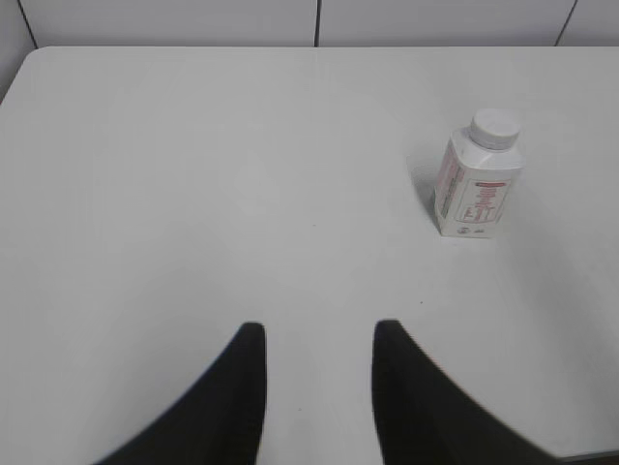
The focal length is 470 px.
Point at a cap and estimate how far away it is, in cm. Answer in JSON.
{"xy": [494, 128], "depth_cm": 36.0}
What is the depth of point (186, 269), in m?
0.371
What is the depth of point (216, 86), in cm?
55.0
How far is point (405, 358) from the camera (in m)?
0.095
